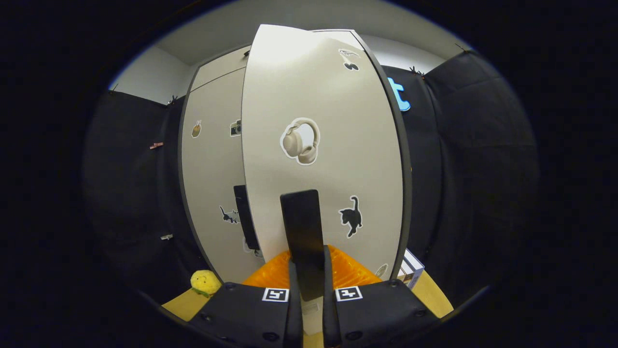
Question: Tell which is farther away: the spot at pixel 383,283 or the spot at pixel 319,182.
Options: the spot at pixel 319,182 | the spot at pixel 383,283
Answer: the spot at pixel 319,182

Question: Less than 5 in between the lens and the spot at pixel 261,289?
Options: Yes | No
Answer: Yes

